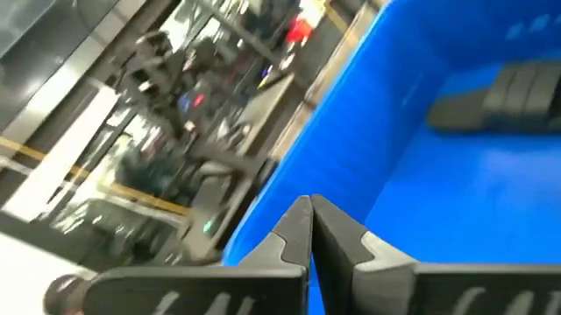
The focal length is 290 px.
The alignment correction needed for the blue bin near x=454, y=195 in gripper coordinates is 238 mm right and 144 mm down.
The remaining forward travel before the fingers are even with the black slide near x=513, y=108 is 296 mm.
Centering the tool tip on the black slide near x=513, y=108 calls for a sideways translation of 304 mm right.
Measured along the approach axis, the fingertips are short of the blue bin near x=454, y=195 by 276 mm.
